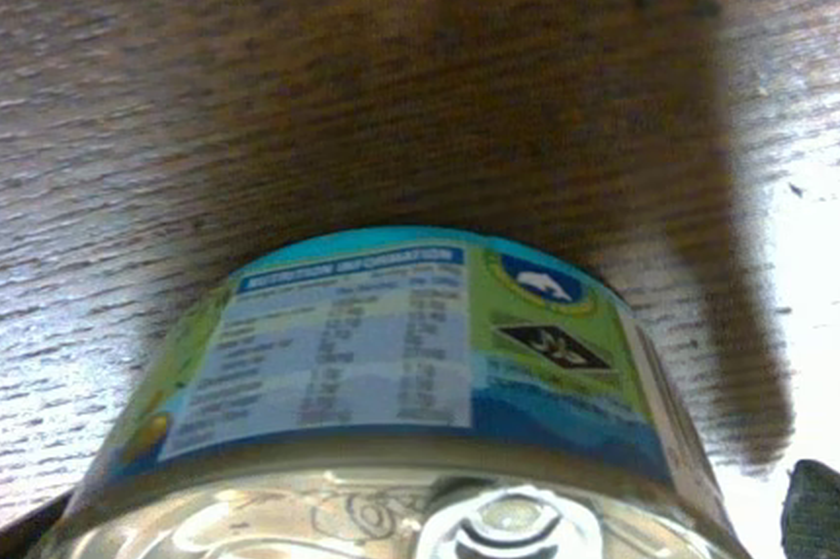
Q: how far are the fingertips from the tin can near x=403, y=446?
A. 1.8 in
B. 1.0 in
A
